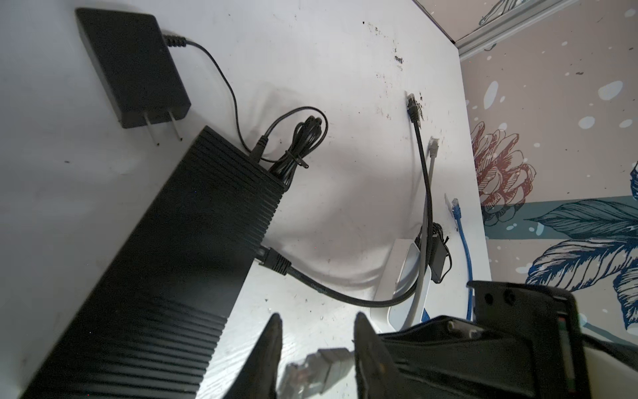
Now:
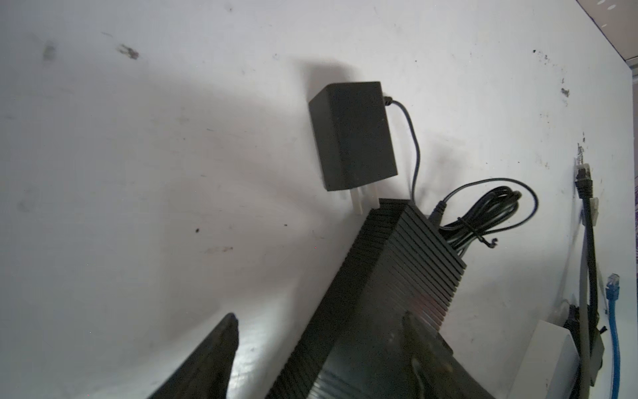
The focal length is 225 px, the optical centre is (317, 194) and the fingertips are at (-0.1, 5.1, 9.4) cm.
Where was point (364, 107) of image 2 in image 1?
[130, 33]
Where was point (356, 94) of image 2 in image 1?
[114, 21]
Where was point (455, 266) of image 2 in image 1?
[271, 185]
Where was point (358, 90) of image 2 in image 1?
[118, 18]
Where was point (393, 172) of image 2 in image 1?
[183, 99]
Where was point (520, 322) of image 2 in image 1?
[376, 241]
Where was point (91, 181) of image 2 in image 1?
out of view
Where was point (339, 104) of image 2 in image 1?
[93, 26]
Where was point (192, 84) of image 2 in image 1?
out of view
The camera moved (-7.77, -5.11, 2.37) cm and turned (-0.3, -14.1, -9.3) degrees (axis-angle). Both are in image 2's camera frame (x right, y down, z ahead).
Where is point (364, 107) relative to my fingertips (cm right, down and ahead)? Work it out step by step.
In image 1: (130, 33)
Lens distortion: small
With the camera's turn undone = (130, 33) rotated by (0.3, 14.1, 9.3) degrees = (231, 33)
Shift in x = 231 - 364 = -133 px
Pixels from centre = 231 - 317 = -86 px
Depth = (focal length * move right - pixels from centre * move ahead) / shift = (225 * (-7.77) - (-86) * 2.37) / (-133) = (-1748.25 - (-203.82)) / (-133) = -1544.43 / (-133) = 11.6 cm
Right of the camera ≈ 2.5 cm
Down from the camera ≈ -4.2 cm
From the fingertips = (right, down, depth) - fingertips = (2.5, -4.2, 11.6) - (-0.1, 5.1, 9.4) = (2.6, -9.3, 2.2) cm
If I closed now, would that point be between the fingertips? no
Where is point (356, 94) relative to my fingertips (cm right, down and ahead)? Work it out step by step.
In image 1: (114, 21)
Lens distortion: small
With the camera's turn undone = (114, 21) rotated by (0.3, 14.1, 9.3) degrees = (221, 23)
Shift in x = 221 - 356 = -135 px
Pixels from centre = 221 - 317 = -96 px
Depth = (focal length * move right - pixels from centre * move ahead) / shift = (225 * (-7.77) - (-96) * 2.37) / (-135) = (-1748.25 - (-227.52)) / (-135) = -1520.73 / (-135) = 11.3 cm
Right of the camera ≈ 2.0 cm
Down from the camera ≈ -4.7 cm
From the fingertips = (right, down, depth) - fingertips = (2.0, -4.7, 11.3) - (-0.1, 5.1, 9.4) = (2.1, -9.8, 1.9) cm
If I closed now, would that point be between the fingertips? no
